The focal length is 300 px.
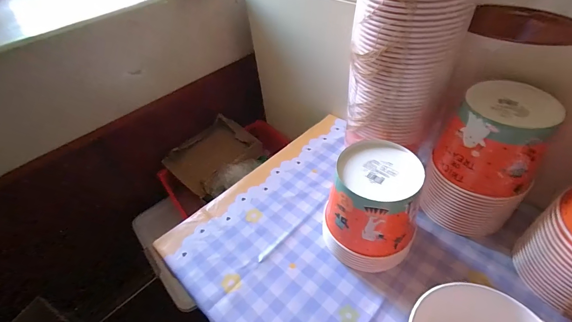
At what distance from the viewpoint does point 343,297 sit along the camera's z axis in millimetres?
501

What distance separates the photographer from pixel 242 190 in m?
0.69

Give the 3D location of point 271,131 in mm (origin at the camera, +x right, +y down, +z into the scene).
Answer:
(-62, -124, 1262)

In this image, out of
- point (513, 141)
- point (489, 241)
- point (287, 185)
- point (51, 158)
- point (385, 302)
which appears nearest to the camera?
point (513, 141)

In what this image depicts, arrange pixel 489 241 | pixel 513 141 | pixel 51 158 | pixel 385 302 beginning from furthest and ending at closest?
pixel 51 158, pixel 489 241, pixel 385 302, pixel 513 141

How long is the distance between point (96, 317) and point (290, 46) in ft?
4.13

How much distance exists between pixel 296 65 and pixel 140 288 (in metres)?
1.11

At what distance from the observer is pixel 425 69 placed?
46.4 centimetres

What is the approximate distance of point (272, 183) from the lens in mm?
707

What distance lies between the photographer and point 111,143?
91.1cm

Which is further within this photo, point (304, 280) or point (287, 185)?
point (287, 185)

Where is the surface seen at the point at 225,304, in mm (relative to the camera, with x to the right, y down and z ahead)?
(-104, 244, 508)

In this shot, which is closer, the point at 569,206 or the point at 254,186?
the point at 569,206

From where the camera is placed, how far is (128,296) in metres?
1.20

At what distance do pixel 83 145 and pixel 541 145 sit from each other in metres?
1.01

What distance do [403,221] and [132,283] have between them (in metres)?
1.17

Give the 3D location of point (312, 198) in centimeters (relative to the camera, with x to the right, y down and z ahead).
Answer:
(6.0, 8.4, 66.2)

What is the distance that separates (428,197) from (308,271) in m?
0.28

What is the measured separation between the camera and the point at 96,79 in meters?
0.80

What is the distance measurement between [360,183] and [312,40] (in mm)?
849

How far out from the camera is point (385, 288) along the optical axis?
512 millimetres

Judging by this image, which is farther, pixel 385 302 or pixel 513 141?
pixel 385 302

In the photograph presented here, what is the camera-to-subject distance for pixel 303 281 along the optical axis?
20.78 inches
